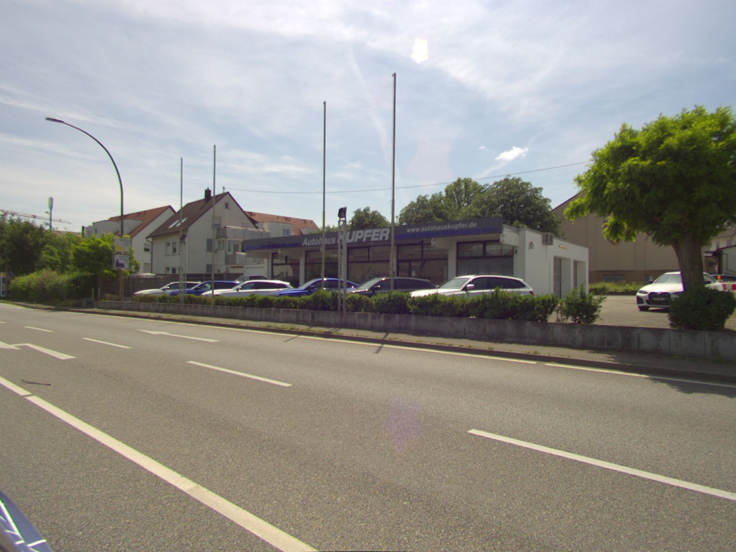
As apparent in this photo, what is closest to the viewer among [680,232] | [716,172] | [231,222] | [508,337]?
[716,172]

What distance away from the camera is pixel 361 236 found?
26.2 metres

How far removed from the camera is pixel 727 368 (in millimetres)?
6588

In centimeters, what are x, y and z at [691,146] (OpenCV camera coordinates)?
(522, -204, 746)

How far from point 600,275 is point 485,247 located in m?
32.7

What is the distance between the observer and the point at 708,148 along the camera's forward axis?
735 centimetres

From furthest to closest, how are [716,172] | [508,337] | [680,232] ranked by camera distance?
[508,337] > [680,232] > [716,172]

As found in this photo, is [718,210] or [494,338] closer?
[718,210]

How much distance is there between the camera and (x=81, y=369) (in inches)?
314

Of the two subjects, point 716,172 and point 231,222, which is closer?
point 716,172

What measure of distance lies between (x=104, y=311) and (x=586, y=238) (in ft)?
155

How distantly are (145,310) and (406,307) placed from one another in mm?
15657

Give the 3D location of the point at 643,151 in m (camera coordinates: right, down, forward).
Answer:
(4.83, -2.12, 8.09)

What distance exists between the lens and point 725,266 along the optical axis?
160ft

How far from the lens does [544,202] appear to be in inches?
1788

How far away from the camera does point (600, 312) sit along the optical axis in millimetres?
9073

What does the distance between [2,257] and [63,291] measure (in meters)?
31.5

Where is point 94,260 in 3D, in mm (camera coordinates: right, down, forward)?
(-16526, -933, 27586)

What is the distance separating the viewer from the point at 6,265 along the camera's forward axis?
172 ft

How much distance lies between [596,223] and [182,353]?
51100 millimetres

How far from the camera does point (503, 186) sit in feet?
154

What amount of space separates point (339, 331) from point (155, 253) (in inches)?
1986

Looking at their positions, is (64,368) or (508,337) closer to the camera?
(64,368)
